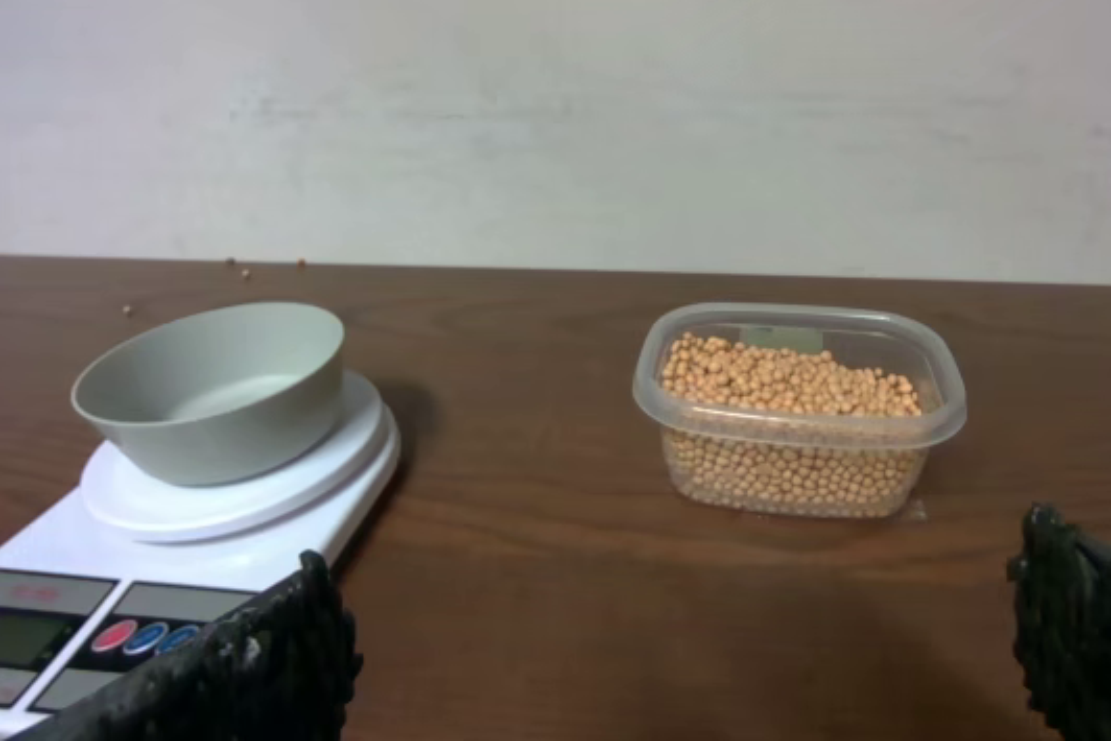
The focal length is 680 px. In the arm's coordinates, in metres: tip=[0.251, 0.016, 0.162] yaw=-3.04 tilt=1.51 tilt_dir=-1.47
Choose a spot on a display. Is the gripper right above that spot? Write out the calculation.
Display: pixel (30, 635)
Spot straight below the gripper: below the image
Offset right in the image ≈ -0.256 m
Offset up in the image ≈ 0.122 m
Image right, in the arm's axes = (cos(yaw), sin(yaw)) = (cos(-3.04), sin(-3.04)) = (-0.995, -0.101)
Image up, in the arm's axes = (-sin(yaw), cos(yaw)) = (0.101, -0.995)
Move = offset right × image right + offset up × image up = -0.256 × (-0.995, -0.101) + 0.122 × (0.101, -0.995) = (0.267, -0.096) m
Goal = tip + move = (0.251, 0.016) + (0.267, -0.096) = (0.518, -0.080) m
Length of the move = √(0.267² + (-0.096)²) = 0.284 m
Lined up (within 0.02 m)? 0.284 ≥ 0.02, so no
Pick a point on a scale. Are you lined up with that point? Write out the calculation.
Scale: pixel (147, 554)
Spot straight below the gripper: below the image
Offset right in the image ≈ -0.232 m
Offset up in the image ≈ 0.160 m
Image right, in the arm's axes = (cos(yaw), sin(yaw)) = (cos(-3.04), sin(-3.04)) = (-0.995, -0.101)
Image up, in the arm's axes = (-sin(yaw), cos(yaw)) = (0.101, -0.995)
Move = offset right × image right + offset up × image up = -0.232 × (-0.995, -0.101) + 0.160 × (0.101, -0.995) = (0.247, -0.136) m
Goal = tip + move = (0.251, 0.016) + (0.247, -0.136) = (0.498, -0.120) m
Length of the move = √(0.247² + (-0.136)²) = 0.282 m
Lined up (within 0.02 m)? 0.282 ≥ 0.02, so no
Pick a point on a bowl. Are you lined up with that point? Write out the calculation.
Bowl: pixel (207, 395)
Spot straight below the gripper: below the image
Offset right in the image ≈ -0.254 m
Offset up in the image ≈ 0.257 m
Image right, in the arm's axes = (cos(yaw), sin(yaw)) = (cos(-3.04), sin(-3.04)) = (-0.995, -0.101)
Image up, in the arm's axes = (-sin(yaw), cos(yaw)) = (0.101, -0.995)
Move = offset right × image right + offset up × image up = -0.254 × (-0.995, -0.101) + 0.257 × (0.101, -0.995) = (0.279, -0.230) m
Goal = tip + move = (0.251, 0.016) + (0.279, -0.230) = (0.530, -0.214) m
Length of the move = √(0.279² + (-0.230)²) = 0.362 m
Lined up (within 0.02 m)? 0.362 ≥ 0.02, so no
